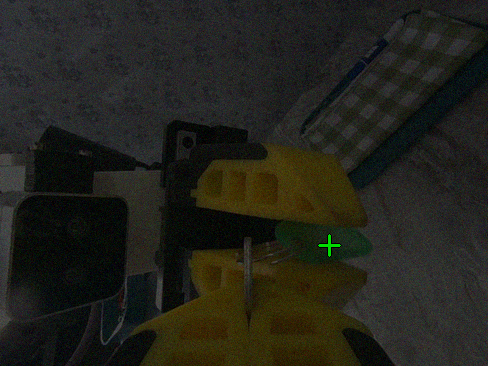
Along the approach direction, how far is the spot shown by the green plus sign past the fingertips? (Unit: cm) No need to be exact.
2 cm more.

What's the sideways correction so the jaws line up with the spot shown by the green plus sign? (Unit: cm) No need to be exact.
Roughly 3 cm right.

